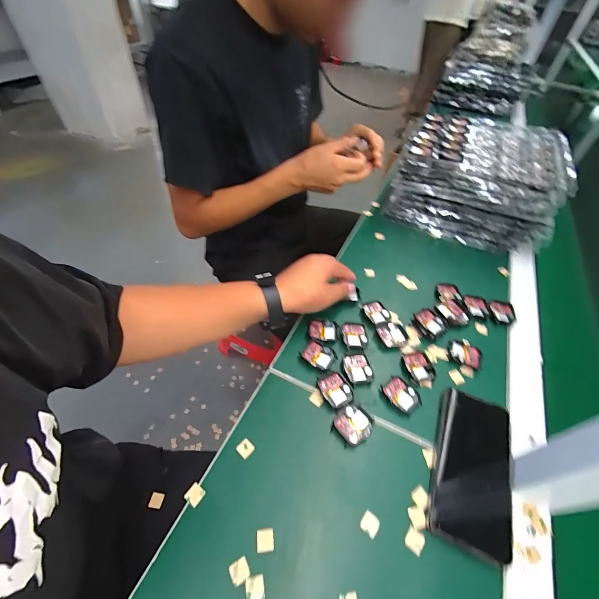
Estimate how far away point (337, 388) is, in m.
0.385
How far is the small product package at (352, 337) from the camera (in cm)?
44.5
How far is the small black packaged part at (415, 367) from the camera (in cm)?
41.7
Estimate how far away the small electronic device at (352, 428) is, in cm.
36.5
